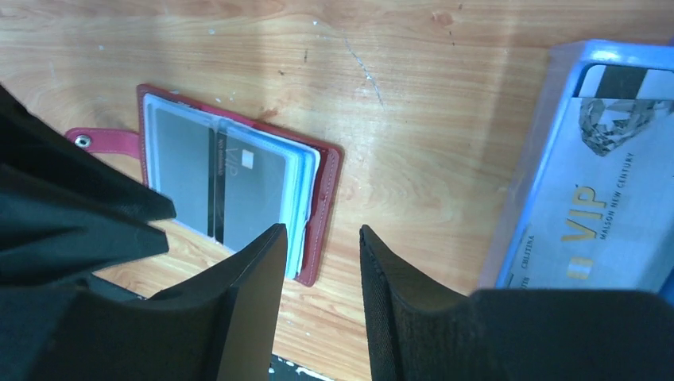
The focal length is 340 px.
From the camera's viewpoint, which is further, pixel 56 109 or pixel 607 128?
pixel 56 109

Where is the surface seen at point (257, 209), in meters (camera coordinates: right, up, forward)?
(-0.051, -0.014, 0.227)

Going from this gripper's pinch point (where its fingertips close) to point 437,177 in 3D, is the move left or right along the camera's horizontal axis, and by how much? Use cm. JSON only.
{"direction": "right", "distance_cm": 6.1}

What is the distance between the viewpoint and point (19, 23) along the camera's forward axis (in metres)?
0.27

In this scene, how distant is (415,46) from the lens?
162mm

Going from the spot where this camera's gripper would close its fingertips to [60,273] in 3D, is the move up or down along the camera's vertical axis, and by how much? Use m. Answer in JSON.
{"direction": "down", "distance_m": 0.019}

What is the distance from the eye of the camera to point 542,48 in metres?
0.14

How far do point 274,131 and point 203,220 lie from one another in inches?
3.71

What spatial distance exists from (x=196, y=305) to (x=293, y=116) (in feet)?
0.50

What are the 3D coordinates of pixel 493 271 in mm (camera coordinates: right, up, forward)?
(80, -42, 170)

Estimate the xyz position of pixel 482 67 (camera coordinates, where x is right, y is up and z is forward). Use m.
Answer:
(0.067, 0.055, 0.154)

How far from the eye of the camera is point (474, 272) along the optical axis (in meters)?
0.19

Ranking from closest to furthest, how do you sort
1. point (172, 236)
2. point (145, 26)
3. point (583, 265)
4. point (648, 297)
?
point (648, 297), point (583, 265), point (145, 26), point (172, 236)

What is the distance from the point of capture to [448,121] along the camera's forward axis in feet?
0.55

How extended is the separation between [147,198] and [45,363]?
0.17m

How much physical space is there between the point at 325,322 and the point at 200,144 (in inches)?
6.11

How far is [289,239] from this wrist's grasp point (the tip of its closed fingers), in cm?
7.6

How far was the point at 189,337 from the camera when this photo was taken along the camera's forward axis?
5.2 centimetres

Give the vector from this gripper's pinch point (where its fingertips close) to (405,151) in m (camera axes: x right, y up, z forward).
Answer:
(0.044, 0.039, 0.033)

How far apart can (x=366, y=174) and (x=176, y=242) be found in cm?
18.8

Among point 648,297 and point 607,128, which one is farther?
point 607,128

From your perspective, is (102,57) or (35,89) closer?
(102,57)

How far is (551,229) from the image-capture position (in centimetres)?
15.4

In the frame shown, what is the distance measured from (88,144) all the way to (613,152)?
0.32m

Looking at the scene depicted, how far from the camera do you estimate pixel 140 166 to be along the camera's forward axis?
0.28 m

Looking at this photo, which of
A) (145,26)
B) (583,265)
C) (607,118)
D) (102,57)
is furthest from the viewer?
(102,57)

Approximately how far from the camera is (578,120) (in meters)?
0.14
